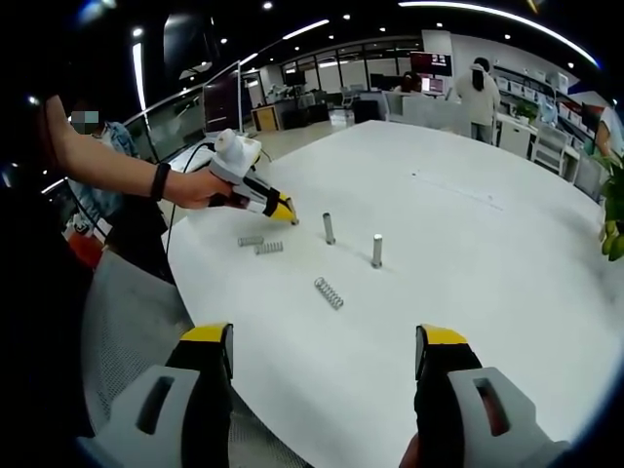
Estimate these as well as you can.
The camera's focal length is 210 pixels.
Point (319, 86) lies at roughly 484.6 centimeters from the camera.
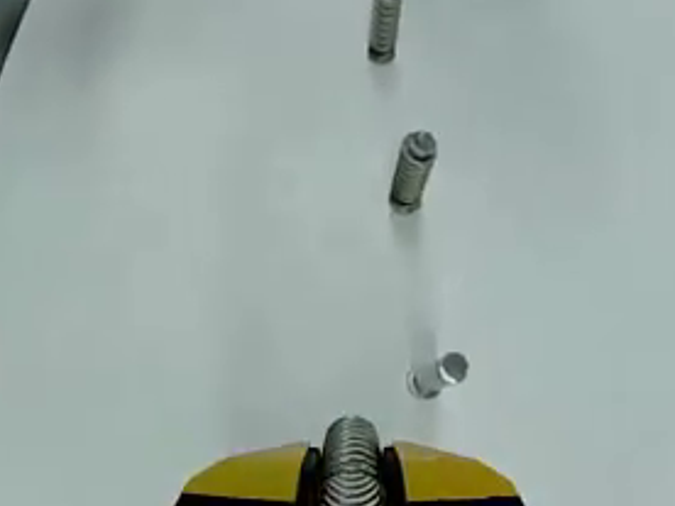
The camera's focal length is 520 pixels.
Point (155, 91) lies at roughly 27.9 centimeters from the camera.
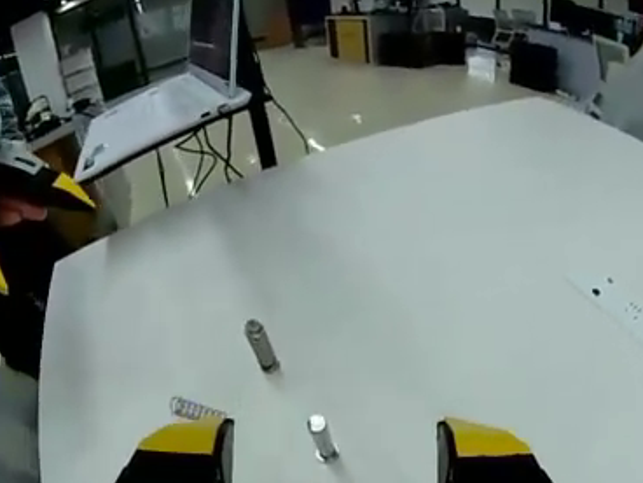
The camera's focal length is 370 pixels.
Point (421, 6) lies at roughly 433.1 centimeters from the camera.
